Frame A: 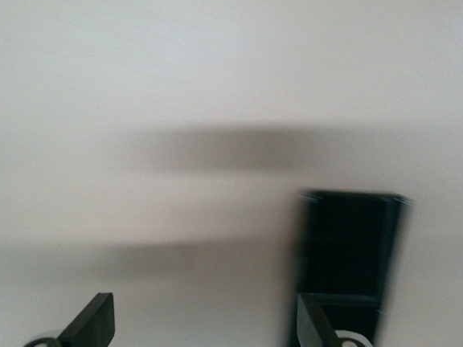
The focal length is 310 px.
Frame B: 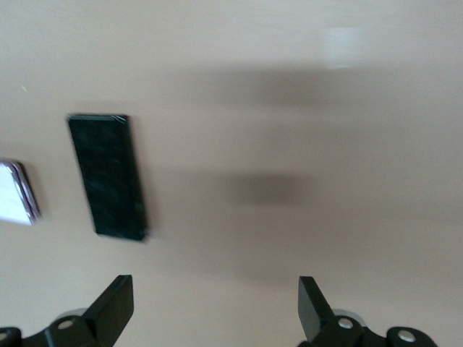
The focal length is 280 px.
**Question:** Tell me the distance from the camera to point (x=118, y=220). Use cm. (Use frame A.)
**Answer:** 23.6

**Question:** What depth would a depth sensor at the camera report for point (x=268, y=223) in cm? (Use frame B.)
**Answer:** 31.8

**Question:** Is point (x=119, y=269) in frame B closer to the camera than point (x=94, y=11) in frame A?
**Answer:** No.

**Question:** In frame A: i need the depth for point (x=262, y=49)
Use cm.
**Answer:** 20.8

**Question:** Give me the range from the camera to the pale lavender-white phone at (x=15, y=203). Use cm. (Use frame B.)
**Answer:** 37.7

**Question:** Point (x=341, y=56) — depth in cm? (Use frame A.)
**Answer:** 20.9

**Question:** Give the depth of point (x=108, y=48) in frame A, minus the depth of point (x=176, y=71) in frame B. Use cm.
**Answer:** -6.2

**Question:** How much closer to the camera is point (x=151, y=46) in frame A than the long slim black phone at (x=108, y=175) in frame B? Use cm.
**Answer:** 12.5

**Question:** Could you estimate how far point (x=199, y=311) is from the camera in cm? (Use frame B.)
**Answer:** 40.8

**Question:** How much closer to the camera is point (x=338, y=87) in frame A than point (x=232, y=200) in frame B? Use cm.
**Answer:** 10.2

